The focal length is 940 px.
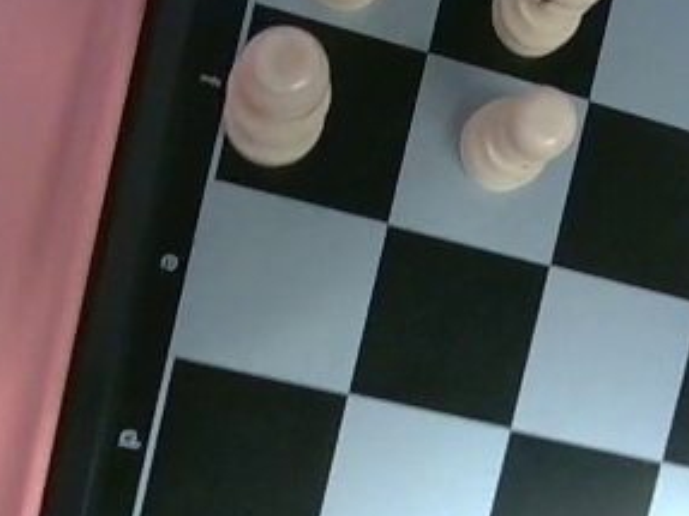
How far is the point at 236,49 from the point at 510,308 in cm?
6.7

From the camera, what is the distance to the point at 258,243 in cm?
16.9

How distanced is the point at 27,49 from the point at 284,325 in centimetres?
6.9

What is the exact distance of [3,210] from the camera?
0.177m

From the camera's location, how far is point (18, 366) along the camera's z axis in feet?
0.574

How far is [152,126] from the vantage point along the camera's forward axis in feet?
0.551

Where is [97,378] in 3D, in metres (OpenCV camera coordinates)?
(-0.043, 0.021, 0.165)

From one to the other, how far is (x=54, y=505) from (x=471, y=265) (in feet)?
0.282

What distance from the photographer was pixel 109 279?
0.545ft

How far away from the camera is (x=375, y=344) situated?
171 millimetres

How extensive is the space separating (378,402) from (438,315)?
1.9cm

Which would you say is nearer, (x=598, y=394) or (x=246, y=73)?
(x=246, y=73)

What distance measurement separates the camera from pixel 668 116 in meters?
0.179

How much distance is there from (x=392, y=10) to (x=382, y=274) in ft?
0.154

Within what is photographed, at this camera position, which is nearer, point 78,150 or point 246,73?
point 246,73

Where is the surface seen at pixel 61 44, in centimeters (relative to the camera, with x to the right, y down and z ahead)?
(-5.1, -3.8, 17.9)

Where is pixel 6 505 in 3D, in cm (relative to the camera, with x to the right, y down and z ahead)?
(-6.2, 4.5, 17.1)

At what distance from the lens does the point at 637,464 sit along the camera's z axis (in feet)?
0.576

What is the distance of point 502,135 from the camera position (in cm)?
15.6

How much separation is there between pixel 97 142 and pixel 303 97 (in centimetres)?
5.2
